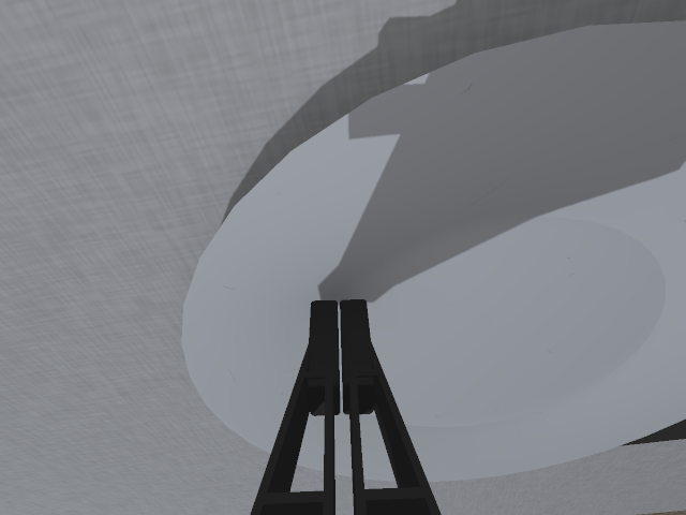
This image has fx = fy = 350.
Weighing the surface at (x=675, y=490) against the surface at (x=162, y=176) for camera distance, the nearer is the surface at (x=162, y=176).
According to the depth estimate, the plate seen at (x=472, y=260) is five inches from the camera.
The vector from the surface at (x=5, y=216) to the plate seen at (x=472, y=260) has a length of six inches.
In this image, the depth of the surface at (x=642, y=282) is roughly five inches.
